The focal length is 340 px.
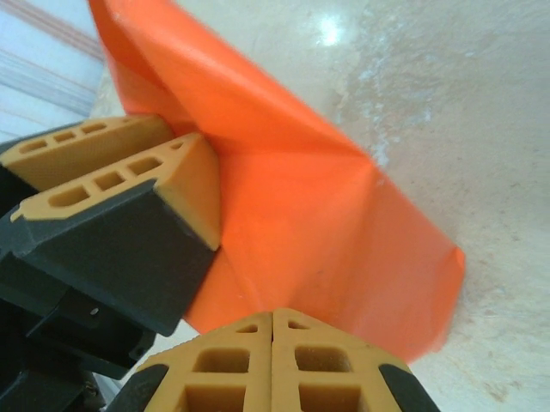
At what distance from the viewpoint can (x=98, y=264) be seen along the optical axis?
0.291ft

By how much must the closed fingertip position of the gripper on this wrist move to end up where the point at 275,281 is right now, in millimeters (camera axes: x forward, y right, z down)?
(7, 0, -11)

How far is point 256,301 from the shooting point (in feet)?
0.338

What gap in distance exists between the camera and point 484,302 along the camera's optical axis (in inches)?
7.72

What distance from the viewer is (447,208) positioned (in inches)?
8.56

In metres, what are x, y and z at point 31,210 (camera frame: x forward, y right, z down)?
(0.090, -0.065, 0.002)

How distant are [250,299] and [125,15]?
0.092m

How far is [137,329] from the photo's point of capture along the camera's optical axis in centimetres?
11.7

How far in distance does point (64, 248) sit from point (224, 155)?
0.208 ft

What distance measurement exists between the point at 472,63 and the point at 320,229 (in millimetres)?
201

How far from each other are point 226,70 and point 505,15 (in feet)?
0.724

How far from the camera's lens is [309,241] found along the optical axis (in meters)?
0.099

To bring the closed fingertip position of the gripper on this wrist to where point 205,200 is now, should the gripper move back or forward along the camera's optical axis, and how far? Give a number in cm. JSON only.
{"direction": "forward", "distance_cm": 1.8}

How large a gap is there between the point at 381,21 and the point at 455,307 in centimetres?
22.3

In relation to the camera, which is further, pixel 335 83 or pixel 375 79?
pixel 335 83

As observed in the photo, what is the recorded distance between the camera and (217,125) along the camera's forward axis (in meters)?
0.116

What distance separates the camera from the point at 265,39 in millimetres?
351

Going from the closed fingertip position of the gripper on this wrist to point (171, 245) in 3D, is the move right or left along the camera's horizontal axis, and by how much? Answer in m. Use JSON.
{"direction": "left", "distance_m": 0.032}

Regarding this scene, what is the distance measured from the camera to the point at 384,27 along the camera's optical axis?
0.269 metres

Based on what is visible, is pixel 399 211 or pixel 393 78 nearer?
pixel 399 211

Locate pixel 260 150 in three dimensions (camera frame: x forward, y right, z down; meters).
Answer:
(0.115, -0.004, -0.018)

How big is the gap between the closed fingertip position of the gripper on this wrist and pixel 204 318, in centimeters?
3.3

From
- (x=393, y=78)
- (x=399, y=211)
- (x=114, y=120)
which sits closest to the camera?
(x=399, y=211)

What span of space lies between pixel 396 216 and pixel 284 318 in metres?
0.054

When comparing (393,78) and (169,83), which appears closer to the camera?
(169,83)

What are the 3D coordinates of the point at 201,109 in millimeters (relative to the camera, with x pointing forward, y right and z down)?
(112, -24, -31)

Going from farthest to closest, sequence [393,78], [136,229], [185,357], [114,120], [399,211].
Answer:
[393,78] > [114,120] > [399,211] > [136,229] > [185,357]
